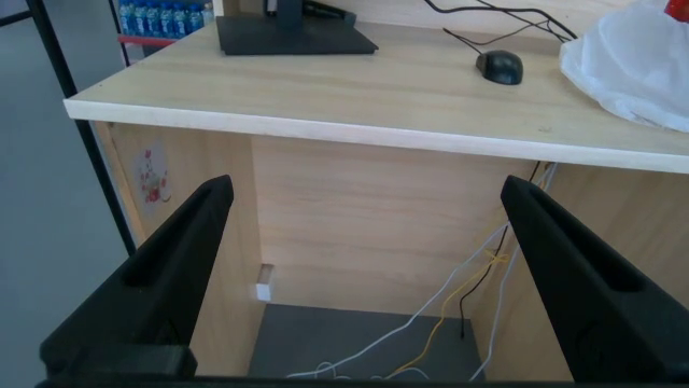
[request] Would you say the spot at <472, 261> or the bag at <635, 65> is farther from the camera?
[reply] spot at <472, 261>
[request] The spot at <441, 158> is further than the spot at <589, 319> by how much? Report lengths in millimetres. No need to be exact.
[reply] 813
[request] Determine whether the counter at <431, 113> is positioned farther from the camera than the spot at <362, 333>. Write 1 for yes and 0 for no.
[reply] 0
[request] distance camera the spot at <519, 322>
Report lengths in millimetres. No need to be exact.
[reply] 973
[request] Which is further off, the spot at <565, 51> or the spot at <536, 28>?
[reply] spot at <536, 28>
